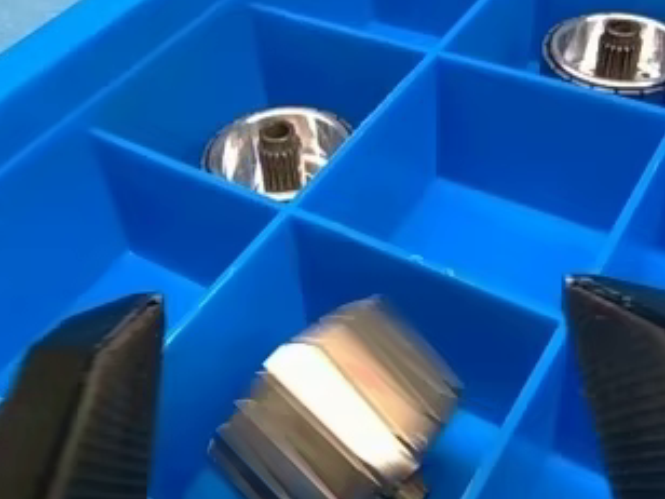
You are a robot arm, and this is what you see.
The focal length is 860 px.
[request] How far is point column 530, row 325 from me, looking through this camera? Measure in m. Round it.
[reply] 0.14
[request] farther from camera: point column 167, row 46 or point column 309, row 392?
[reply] point column 167, row 46
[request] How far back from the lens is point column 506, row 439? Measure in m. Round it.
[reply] 0.12
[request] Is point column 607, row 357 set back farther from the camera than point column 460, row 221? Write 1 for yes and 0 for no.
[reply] 0
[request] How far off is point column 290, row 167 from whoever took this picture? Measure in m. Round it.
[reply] 0.18
